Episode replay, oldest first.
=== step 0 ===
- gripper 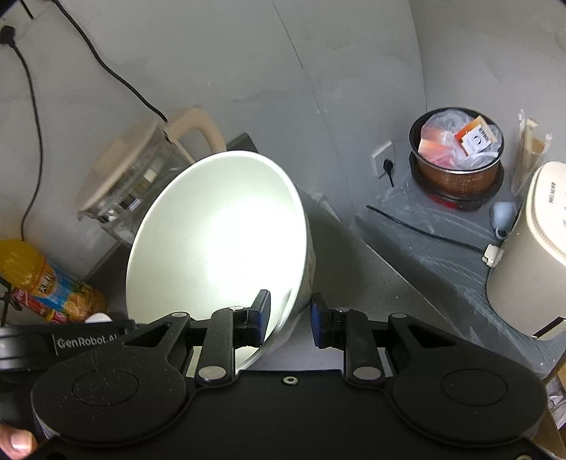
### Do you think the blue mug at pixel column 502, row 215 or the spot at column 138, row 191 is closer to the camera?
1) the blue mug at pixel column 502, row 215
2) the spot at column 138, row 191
2

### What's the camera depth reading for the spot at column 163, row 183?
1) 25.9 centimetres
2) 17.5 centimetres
1

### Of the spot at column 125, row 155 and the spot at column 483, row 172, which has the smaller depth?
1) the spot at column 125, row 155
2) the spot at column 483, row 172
1

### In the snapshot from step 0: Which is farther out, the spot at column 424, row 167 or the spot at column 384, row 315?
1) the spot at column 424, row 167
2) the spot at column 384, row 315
1

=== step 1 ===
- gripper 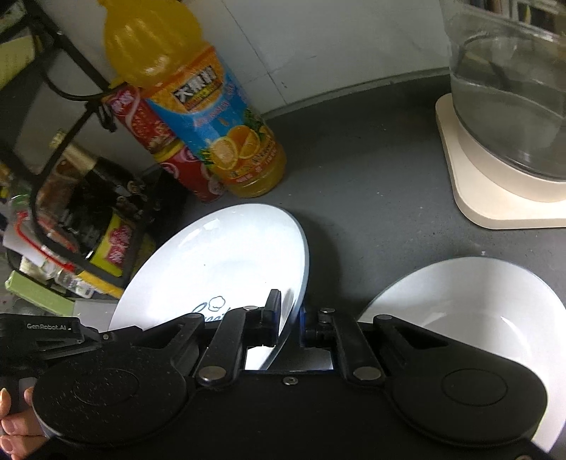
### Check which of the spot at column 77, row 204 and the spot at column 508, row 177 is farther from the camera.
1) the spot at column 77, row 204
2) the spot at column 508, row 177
1

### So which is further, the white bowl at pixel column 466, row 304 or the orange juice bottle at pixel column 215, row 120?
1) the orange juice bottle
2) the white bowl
1

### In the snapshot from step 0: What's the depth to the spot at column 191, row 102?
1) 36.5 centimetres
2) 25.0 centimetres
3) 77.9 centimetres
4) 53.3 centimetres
1

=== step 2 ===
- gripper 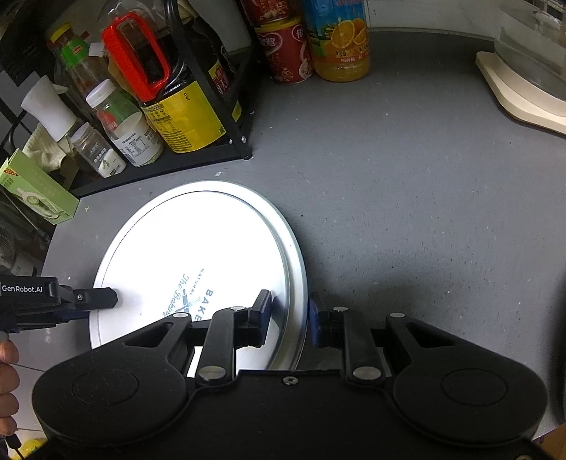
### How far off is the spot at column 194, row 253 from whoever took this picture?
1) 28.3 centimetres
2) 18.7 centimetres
2

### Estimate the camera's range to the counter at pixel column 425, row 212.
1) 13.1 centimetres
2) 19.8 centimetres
2

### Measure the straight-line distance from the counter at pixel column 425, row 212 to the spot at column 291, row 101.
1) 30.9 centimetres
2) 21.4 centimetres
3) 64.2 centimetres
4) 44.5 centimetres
2

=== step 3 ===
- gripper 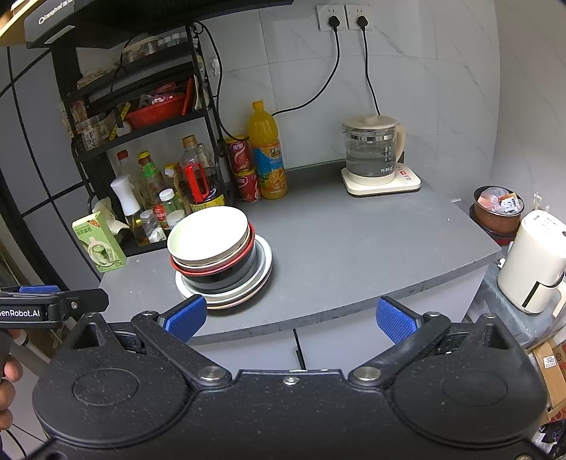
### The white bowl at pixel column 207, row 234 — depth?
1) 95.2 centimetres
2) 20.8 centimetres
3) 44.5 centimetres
3

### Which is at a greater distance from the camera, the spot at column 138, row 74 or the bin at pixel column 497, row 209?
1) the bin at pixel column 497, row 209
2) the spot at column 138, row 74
1

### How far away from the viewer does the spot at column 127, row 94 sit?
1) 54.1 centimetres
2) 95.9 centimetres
1

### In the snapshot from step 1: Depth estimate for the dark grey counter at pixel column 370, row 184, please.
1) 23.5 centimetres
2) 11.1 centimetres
1

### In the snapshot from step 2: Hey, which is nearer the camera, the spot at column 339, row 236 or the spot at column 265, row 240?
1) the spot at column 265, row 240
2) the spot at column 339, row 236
1

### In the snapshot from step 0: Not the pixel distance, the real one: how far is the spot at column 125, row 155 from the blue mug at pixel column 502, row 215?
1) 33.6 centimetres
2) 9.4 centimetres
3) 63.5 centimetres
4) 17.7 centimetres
3

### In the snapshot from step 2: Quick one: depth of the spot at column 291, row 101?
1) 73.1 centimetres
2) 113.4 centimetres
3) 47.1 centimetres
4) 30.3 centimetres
4

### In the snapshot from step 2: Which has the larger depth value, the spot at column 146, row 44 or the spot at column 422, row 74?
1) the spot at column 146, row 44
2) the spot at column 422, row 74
2

